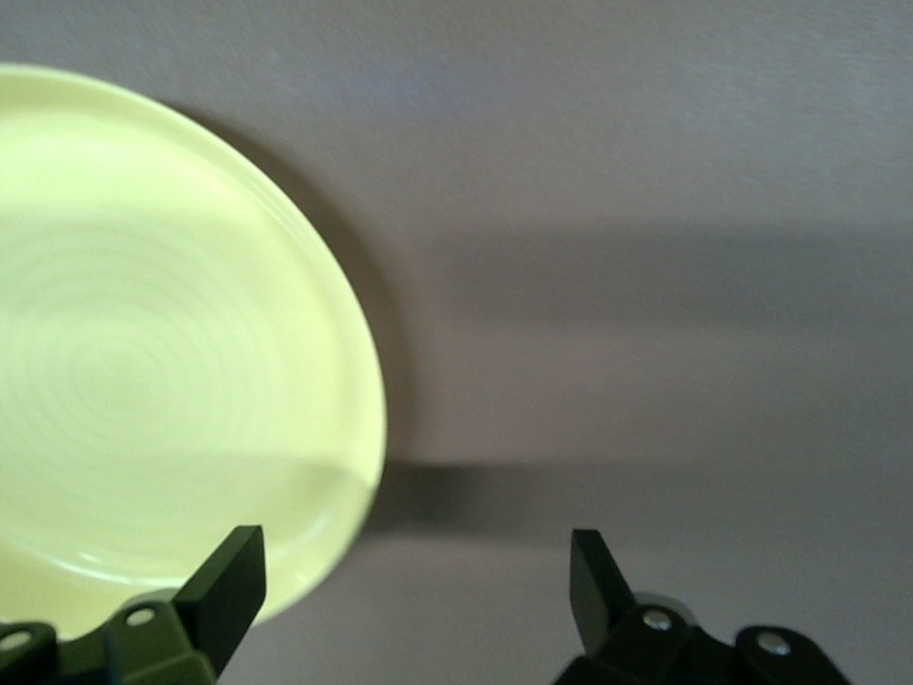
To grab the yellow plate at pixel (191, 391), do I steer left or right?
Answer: left
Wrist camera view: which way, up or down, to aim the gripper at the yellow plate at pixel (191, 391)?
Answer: up
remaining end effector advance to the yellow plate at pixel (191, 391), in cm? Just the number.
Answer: 1.9
